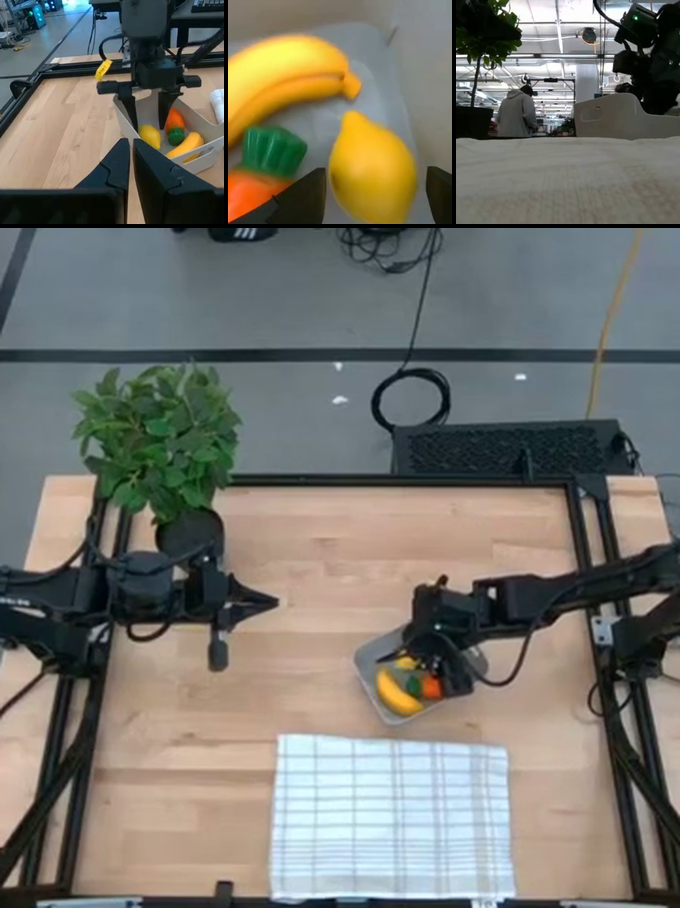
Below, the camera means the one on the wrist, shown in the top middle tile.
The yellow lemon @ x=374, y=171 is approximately 1.6 inches in width.
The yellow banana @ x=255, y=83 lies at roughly 4.4 inches from the camera.
